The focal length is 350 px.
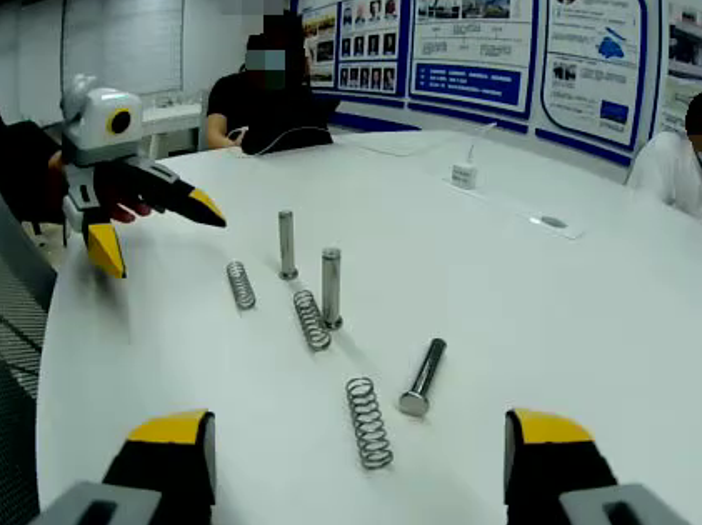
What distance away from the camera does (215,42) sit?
3551mm

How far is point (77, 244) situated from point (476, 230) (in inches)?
19.14

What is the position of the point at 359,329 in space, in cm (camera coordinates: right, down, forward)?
(0.6, 4.7, 24.4)

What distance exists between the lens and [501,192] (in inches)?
21.58

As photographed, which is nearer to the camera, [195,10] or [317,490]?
[317,490]

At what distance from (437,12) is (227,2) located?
2.869m

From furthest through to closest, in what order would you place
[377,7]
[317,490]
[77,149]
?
[377,7] > [77,149] > [317,490]

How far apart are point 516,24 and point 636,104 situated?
0.951 meters

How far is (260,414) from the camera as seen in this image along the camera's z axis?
0.175m

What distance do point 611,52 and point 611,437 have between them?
7.059 feet

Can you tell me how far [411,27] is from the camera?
2.466m

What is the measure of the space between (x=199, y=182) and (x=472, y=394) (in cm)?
51.9

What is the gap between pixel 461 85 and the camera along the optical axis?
229.3cm

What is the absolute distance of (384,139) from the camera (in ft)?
3.059

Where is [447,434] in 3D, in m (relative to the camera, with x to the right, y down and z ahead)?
(0.050, 0.091, 0.166)

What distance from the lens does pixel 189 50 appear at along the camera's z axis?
3.405 meters

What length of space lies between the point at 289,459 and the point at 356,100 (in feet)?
11.882

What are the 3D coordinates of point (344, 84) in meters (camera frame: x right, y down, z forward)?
(-0.081, -1.894, 3.413)

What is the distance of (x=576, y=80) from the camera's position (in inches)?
61.83

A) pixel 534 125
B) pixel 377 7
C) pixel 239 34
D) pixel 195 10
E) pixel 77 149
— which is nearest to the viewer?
pixel 77 149

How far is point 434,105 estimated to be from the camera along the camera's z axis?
257.2 centimetres

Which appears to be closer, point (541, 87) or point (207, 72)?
point (541, 87)

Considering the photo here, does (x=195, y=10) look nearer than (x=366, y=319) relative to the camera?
No
